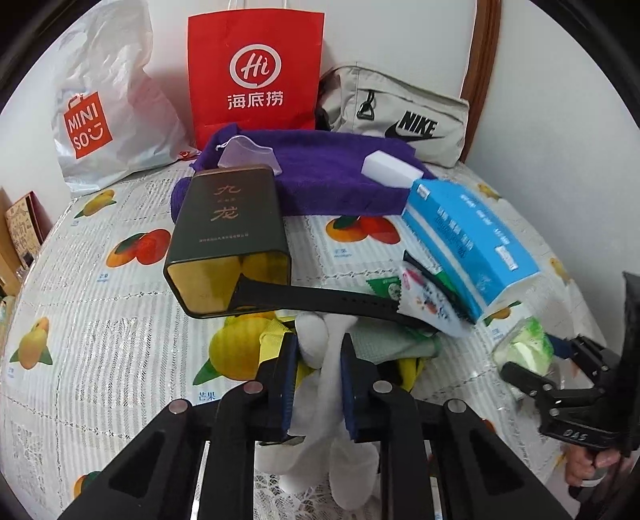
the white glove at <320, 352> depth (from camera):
4.5 inches
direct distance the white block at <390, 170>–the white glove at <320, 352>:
11.3 inches
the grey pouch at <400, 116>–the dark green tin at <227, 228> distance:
16.3 inches
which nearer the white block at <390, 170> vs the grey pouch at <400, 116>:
The white block
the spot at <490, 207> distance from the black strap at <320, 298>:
16.8 inches
